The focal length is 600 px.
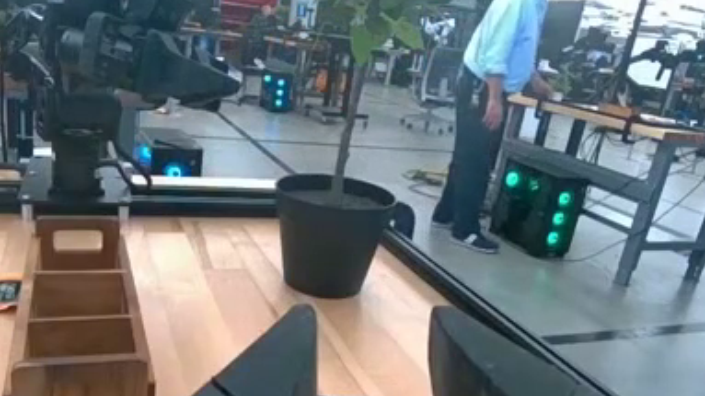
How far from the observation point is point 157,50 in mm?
536

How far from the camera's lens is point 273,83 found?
467.0cm

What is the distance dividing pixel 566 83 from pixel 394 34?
120.48 inches

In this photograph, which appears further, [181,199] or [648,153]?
[648,153]

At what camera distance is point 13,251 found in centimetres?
55.5

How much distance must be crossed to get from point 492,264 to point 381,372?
7.989ft

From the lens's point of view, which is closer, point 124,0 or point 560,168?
point 124,0

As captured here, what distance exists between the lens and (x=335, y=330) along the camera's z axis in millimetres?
520

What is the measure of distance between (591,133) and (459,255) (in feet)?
3.461

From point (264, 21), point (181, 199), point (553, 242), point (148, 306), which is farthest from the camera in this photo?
point (264, 21)

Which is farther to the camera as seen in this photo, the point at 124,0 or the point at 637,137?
the point at 637,137

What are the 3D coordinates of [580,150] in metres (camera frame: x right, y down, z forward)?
(1.221, -0.251, 3.326)

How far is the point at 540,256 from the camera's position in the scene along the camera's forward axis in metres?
2.994

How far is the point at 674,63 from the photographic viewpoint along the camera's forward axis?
114.87 inches

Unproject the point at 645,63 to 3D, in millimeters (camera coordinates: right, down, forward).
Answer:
(1453, -664, 3133)

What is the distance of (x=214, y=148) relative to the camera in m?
3.507

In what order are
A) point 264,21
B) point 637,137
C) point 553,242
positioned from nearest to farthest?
point 637,137 → point 553,242 → point 264,21

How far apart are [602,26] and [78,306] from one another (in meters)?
3.675

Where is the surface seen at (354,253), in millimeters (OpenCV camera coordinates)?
(1, 53, 570)

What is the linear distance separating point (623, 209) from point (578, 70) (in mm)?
786

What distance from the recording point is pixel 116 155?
0.728 meters

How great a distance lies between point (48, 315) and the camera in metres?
0.438

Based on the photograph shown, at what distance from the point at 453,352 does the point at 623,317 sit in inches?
103.02
